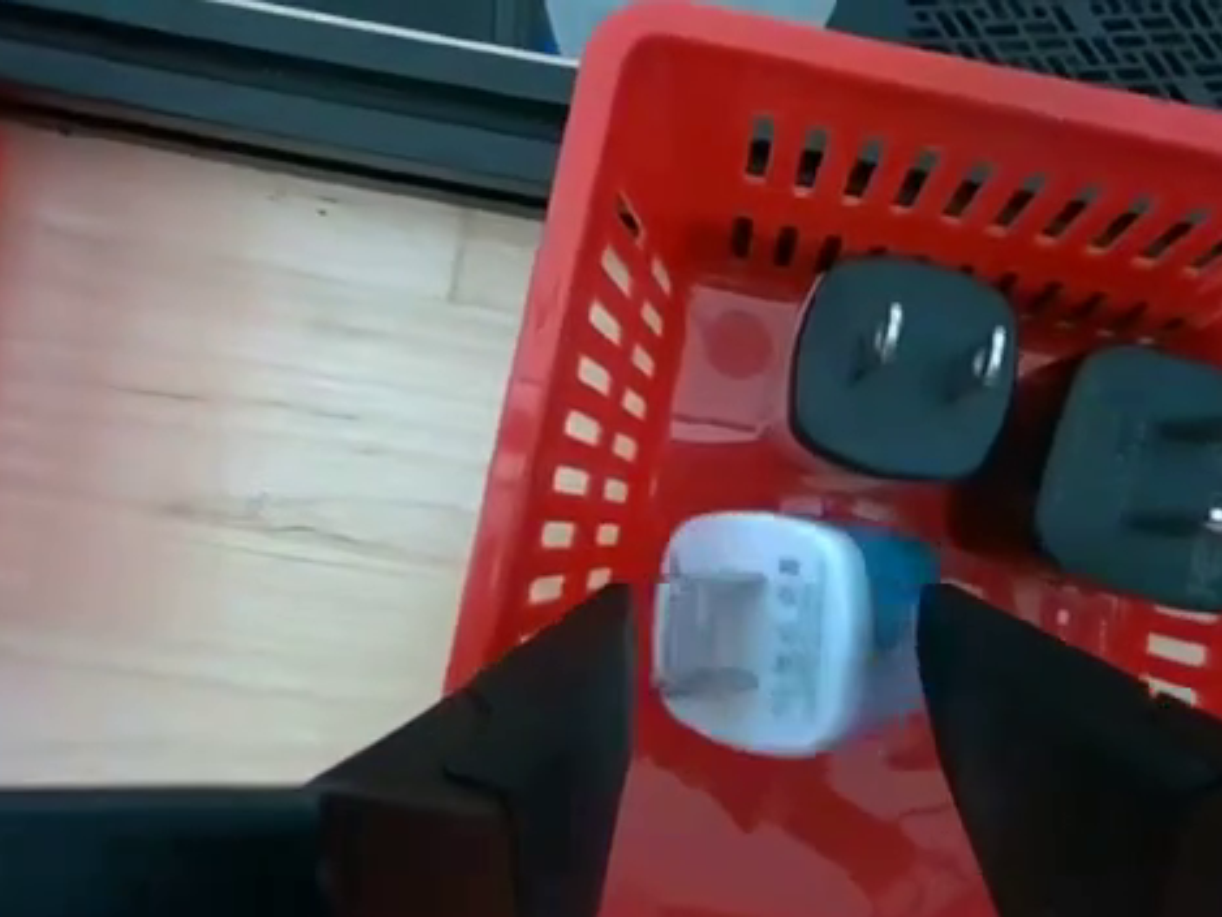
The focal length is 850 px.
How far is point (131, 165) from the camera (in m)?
0.15
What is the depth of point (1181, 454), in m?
0.10
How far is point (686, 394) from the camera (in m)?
0.14
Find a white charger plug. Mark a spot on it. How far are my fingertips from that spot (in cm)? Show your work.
Where the fingertips would meet: at (777, 618), depth ≈ 10.9 cm
White charger plug: at (756, 634), depth ≈ 10.6 cm
Forward = object depth − fingertip depth = 10.6 − 10.9 = -0.3 cm
Right of the fingertips ≈ -0.3 cm
Down from the fingertips ≈ 0.1 cm
Total distance = √(forward² + right² + down²) = √((-0.3)² + (-0.3)² + 0.1²) = 0.4 cm
